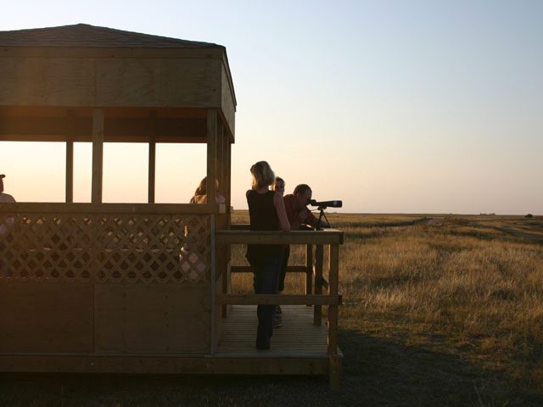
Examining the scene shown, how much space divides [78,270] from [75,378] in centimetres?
122

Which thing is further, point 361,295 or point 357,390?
point 361,295

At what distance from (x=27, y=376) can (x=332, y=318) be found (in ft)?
10.5

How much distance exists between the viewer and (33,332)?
18.8 ft

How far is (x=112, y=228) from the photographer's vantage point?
563 centimetres

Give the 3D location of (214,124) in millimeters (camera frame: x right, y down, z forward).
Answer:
(-564, -782, 5840)

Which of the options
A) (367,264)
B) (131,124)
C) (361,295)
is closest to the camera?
(131,124)

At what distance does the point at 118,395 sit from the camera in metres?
5.55

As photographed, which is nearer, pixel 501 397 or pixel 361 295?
pixel 501 397

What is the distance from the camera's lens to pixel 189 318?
569cm

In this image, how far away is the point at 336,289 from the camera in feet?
18.9

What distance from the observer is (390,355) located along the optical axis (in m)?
7.27

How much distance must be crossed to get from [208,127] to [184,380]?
2.57 m

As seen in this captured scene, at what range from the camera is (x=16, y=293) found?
5.71 metres

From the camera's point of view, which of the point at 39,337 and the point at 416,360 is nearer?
the point at 39,337

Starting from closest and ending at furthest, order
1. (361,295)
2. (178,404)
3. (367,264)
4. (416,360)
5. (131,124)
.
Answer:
1. (178,404)
2. (416,360)
3. (131,124)
4. (361,295)
5. (367,264)

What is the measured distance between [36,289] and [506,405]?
179 inches

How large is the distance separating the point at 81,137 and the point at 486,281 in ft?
30.2

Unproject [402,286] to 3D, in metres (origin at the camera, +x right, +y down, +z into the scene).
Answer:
(2.83, 1.78, 12.77)

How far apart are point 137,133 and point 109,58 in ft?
9.35

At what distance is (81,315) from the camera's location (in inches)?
224

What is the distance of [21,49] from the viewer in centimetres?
580

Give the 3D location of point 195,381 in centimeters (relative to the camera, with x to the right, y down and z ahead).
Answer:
(-77, 180, 601)
